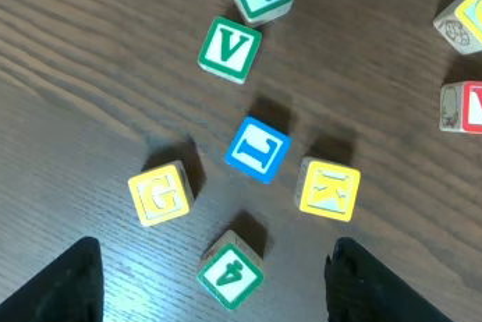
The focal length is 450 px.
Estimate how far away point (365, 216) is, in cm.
28.7
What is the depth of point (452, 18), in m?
0.27
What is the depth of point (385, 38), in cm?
29.1
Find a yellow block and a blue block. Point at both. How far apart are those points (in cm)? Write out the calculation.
Yellow block: pixel (159, 186), depth ≈ 26.5 cm
Blue block: pixel (258, 149), depth ≈ 26.2 cm
Difference across the image ≈ 6.1 cm
Depth difference = 26.5 − 26.2 = 0.3 cm
Straight-line distance = √(difference across the image² + depth difference²) = √(6.1² + 0.3²) = 6.1 cm
